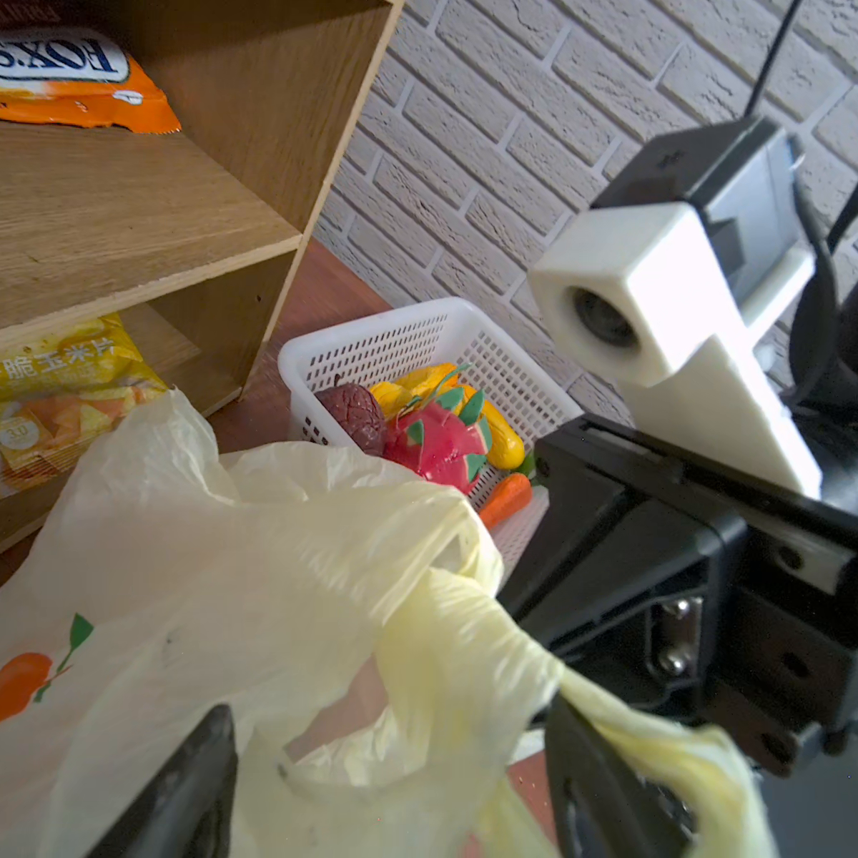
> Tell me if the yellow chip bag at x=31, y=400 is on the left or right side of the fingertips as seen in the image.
left
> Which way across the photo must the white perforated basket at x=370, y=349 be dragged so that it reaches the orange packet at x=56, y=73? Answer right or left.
left
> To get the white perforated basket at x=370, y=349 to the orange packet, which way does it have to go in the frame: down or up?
up
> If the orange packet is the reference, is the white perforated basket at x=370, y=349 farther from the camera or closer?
farther
